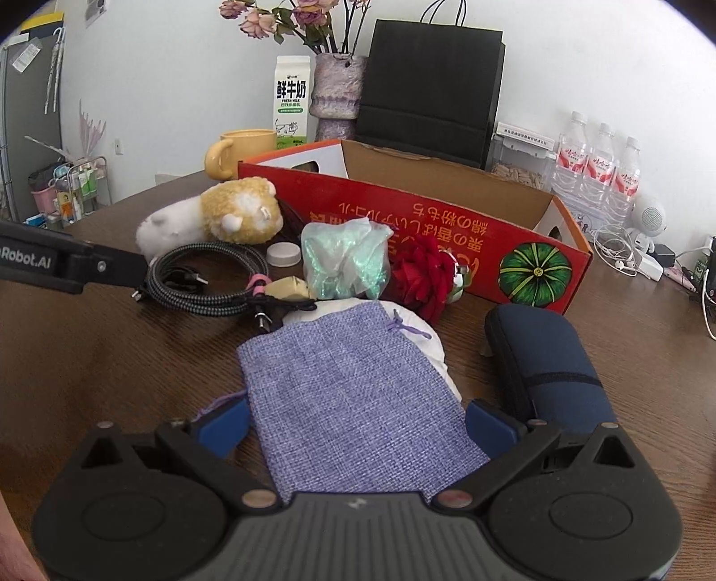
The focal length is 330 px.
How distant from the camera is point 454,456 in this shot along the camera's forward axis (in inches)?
5.65

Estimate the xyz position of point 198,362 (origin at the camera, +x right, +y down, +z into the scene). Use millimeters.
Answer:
(-94, 23, 178)

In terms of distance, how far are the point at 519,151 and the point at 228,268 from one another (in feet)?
1.620

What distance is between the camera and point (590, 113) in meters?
0.430

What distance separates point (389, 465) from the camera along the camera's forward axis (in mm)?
137

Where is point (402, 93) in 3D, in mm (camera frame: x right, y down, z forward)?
(81, -425, 506)

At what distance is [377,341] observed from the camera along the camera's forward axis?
0.597 feet

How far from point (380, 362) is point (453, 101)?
0.531 meters

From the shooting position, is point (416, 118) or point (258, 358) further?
point (416, 118)

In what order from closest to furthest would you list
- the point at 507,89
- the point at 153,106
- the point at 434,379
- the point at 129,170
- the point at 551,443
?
1. the point at 551,443
2. the point at 434,379
3. the point at 507,89
4. the point at 153,106
5. the point at 129,170

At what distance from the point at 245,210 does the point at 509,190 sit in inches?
13.70

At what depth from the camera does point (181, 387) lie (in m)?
0.162

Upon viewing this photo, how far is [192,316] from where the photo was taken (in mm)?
208

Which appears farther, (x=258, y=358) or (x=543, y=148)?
(x=543, y=148)

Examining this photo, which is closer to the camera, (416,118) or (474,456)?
(474,456)

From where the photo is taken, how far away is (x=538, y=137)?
1.334 feet

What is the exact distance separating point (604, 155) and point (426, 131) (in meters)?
0.350

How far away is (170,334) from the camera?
19.2 centimetres

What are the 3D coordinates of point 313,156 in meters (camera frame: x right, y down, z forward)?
(-0.059, -0.217, 0.393)

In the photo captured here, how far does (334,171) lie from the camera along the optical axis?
446 millimetres

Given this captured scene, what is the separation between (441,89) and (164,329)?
572 mm

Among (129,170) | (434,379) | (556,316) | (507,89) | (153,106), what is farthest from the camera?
(129,170)

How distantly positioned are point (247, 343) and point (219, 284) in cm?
8.8
